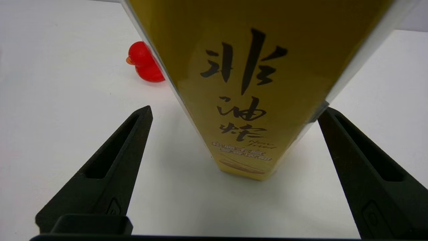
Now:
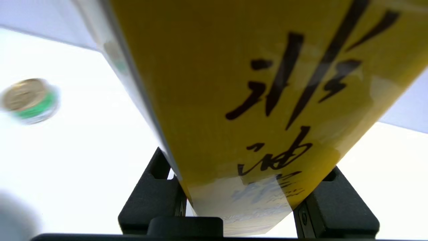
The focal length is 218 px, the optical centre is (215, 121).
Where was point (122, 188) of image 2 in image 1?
[65, 162]
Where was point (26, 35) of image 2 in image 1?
out of view
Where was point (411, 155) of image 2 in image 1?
out of view
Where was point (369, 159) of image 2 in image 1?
[386, 82]
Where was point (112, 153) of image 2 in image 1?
[52, 121]
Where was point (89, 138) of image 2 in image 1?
[24, 107]
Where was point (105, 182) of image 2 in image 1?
[46, 157]
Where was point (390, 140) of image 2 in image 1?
[416, 51]
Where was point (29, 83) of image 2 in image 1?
out of view
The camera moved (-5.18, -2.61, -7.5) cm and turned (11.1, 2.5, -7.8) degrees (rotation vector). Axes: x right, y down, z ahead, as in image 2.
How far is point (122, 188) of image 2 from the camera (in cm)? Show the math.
In image 1: (65, 162)
Lens distortion: small
Without the rotation = (65, 162) rotated by (-11.1, -2.5, 7.8) degrees = (35, 186)
Shift in x = 35 - 122 = -87 px
Pixels from centre = 35 - 215 = -180 px
Depth = (focal length * move right - pixels from centre * move ahead) / shift = (218 * (-5.18) - (-180) * (-7.5)) / (-87) = (-1129.24 - 1350) / (-87) = -2479.24 / (-87) = 28.5 cm
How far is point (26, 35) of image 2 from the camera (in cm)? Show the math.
In image 1: out of view, so can't triangulate
Depth: about 49.6 cm
